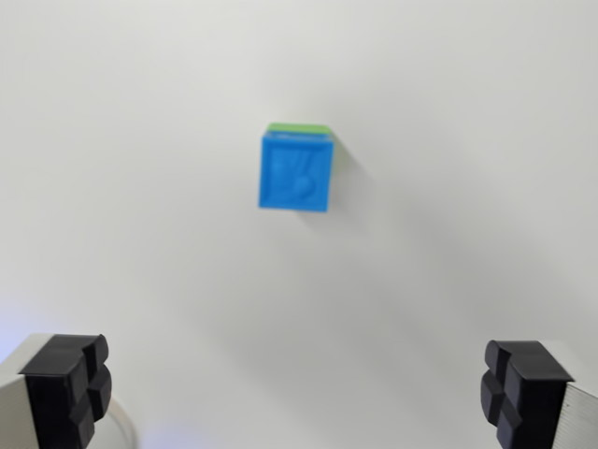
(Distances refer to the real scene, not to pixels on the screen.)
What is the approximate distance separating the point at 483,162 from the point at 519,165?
1.37 inches

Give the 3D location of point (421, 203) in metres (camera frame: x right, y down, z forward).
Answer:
(0.115, -0.023, 0.472)

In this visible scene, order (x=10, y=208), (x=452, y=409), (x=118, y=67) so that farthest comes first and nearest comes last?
(x=452, y=409)
(x=10, y=208)
(x=118, y=67)

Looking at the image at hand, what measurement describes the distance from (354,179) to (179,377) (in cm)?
28.7

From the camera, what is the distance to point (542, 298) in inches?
19.76

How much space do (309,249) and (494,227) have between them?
188 mm

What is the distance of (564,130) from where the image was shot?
0.454 meters

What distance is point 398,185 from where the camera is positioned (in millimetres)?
466

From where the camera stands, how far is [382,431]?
1.785ft

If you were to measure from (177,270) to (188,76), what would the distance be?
0.191m

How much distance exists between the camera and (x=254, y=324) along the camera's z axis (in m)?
0.504

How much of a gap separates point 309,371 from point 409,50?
0.344m

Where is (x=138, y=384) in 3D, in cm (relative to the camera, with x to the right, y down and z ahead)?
(-18.3, 17.4, 52.1)

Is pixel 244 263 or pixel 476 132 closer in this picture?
pixel 476 132

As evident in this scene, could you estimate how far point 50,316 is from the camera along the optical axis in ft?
1.628

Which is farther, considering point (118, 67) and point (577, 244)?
point (577, 244)

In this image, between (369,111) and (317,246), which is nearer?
(369,111)

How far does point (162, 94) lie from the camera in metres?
0.439

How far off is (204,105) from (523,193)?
0.322 meters

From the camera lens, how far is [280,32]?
42.7 centimetres

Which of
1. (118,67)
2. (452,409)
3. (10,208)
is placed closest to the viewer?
(118,67)

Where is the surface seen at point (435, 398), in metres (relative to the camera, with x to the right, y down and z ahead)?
(0.146, 0.194, 0.533)

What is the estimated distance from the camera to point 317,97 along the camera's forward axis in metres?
0.442
